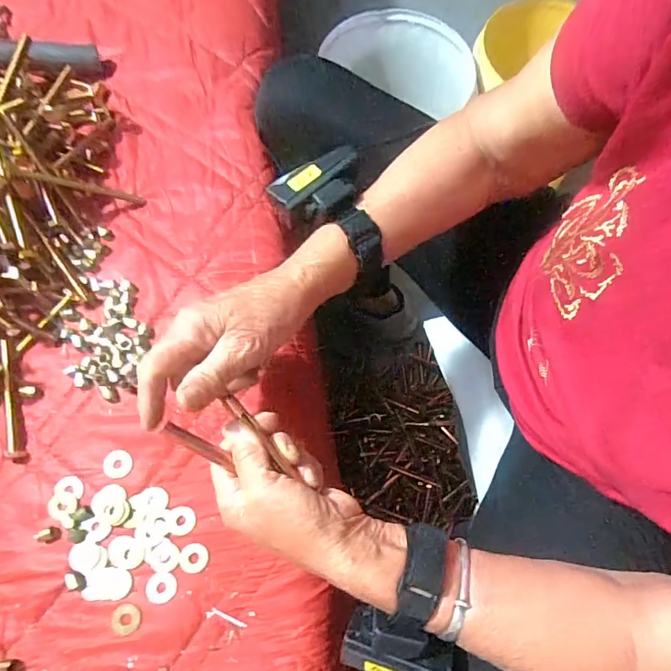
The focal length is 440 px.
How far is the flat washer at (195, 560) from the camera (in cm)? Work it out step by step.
Edges: (193, 543), (193, 574)
True size ≈ 2.4 cm
Size in the image = 574 - 543 = 31 px
Distance = focal length × true size / size in the image = 440 × 2.4 / 31 = 34.1 cm
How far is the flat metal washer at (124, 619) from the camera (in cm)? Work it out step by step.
Edges: (125, 603), (125, 636)
True size ≈ 2.5 cm
Size in the image = 636 - 603 = 33 px
Distance = focal length × true size / size in the image = 440 × 2.5 / 33 = 33.3 cm
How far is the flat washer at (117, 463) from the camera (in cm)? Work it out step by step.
Edges: (102, 464), (133, 464)
True size ≈ 2.5 cm
Size in the image = 133 - 102 = 31 px
Distance = focal length × true size / size in the image = 440 × 2.5 / 31 = 35.5 cm
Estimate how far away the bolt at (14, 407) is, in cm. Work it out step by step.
Edges: (9, 339), (17, 461)
True size ≈ 10.3 cm
Size in the image = √((17 - 9)² + (461 - 339)²) = 122 px
Distance = focal length × true size / size in the image = 440 × 10.3 / 122 = 37.1 cm
